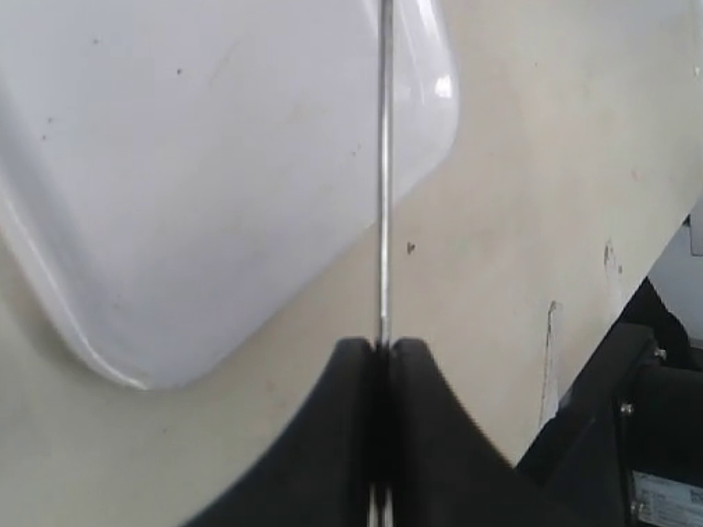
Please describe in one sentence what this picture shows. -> The picture shows a thin, shiny rod held by a dark gripper above a pale, marked surface on which a white tray with rounded corners rests, with black equipment at the lower right.
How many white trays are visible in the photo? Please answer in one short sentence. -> There is one white tray visible.
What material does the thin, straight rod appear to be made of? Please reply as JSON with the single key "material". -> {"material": "metal"}
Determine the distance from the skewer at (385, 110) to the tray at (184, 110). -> 9.5 centimetres
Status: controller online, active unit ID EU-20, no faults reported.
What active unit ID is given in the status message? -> EU-20
